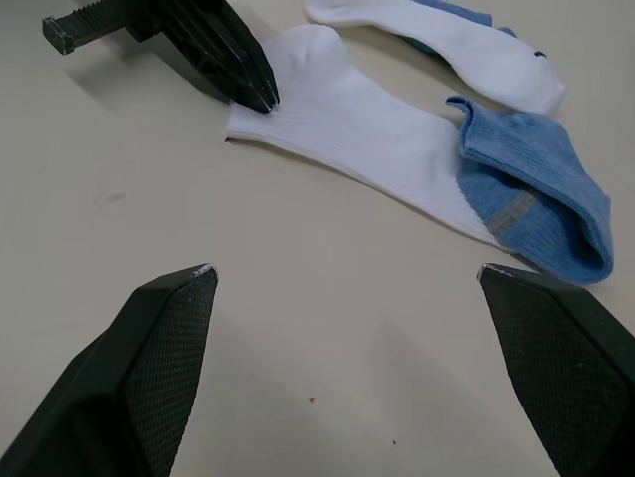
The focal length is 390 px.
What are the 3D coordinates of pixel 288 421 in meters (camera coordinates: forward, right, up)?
(0.129, -0.010, -0.060)

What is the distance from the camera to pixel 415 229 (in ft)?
0.645

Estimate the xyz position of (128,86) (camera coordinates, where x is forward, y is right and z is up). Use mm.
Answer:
(189, -92, 74)

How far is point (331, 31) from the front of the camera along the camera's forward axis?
241mm

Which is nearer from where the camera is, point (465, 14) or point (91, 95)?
point (91, 95)

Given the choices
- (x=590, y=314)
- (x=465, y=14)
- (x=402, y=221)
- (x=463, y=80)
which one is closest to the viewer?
(x=590, y=314)

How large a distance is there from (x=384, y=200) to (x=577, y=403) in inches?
5.66

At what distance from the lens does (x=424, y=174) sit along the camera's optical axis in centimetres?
21.2

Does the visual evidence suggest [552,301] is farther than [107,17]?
No

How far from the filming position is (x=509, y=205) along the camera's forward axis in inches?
8.16

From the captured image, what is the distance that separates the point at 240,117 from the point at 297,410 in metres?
0.140

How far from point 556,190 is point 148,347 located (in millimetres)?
208

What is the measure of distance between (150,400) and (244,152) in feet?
0.471

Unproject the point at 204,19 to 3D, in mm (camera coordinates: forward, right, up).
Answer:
(181, -53, 103)

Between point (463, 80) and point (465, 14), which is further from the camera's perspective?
point (465, 14)

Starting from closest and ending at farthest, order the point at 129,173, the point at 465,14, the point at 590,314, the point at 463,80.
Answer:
the point at 590,314
the point at 129,173
the point at 463,80
the point at 465,14

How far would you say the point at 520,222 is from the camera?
203 millimetres

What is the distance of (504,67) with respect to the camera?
27.1 cm

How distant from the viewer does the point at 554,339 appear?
0.071 metres

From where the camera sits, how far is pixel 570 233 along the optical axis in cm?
20.4

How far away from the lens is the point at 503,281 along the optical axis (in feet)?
0.296

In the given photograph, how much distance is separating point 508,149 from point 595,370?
0.599ft

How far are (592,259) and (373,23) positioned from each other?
20.1 centimetres
